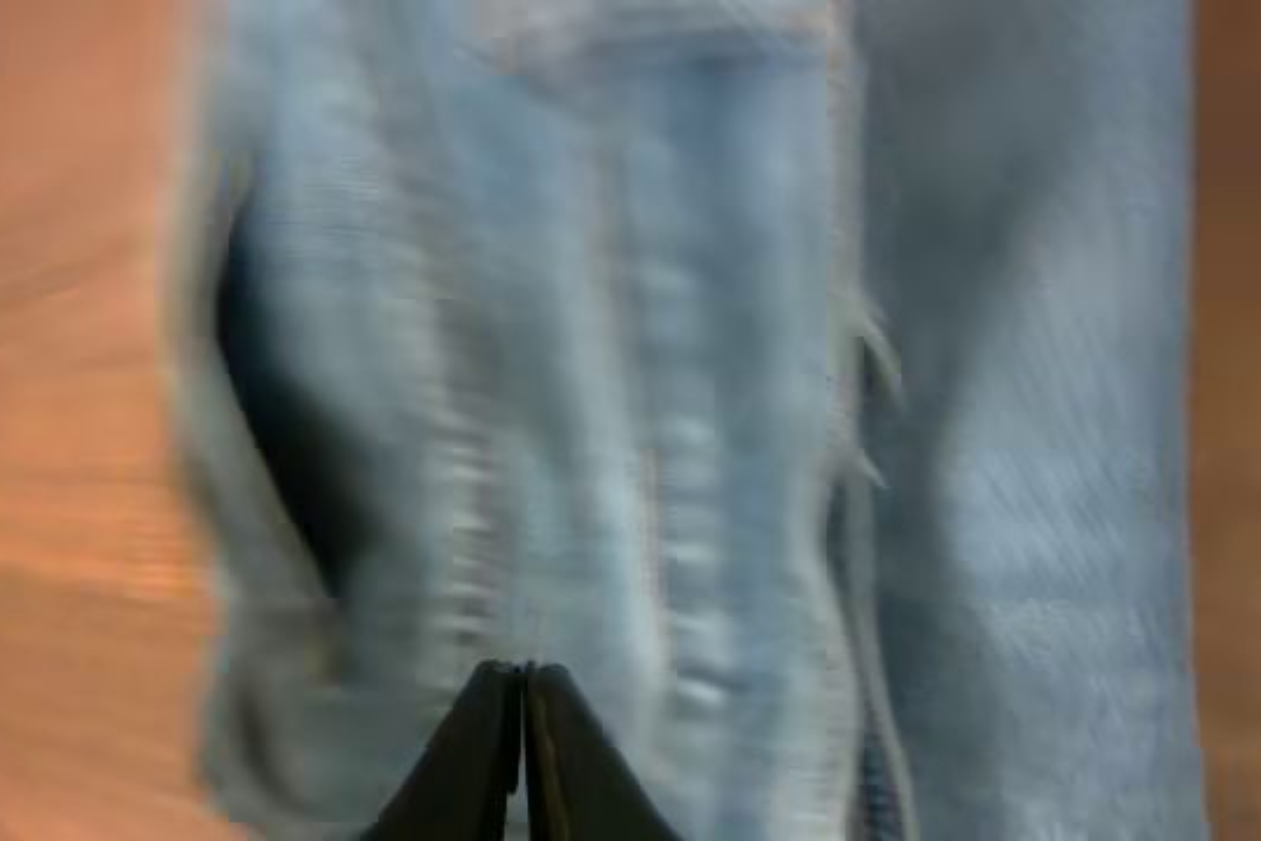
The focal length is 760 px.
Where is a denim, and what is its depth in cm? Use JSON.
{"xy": [669, 398], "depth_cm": 19.3}
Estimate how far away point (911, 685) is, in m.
0.163
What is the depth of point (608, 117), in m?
0.201
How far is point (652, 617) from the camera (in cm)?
19.4
